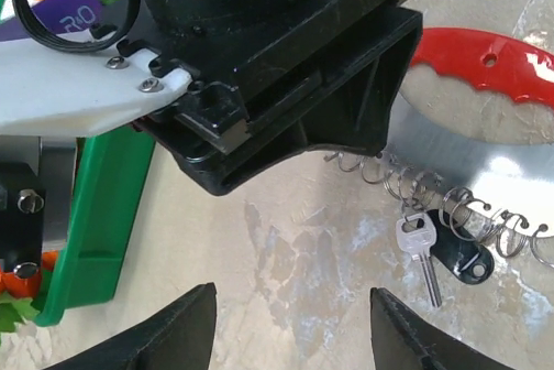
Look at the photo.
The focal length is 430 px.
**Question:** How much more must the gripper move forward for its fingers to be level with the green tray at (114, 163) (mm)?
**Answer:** 186 millimeters.

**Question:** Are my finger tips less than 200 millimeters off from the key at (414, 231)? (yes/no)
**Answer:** Yes.

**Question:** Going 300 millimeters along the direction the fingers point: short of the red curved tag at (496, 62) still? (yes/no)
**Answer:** No.

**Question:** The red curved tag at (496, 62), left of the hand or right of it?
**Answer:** Right.

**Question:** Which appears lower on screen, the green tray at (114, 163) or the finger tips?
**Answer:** The finger tips.

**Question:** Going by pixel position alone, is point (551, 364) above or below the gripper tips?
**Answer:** Below.

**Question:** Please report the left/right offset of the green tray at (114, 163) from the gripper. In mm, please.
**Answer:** Left by 152 millimeters.

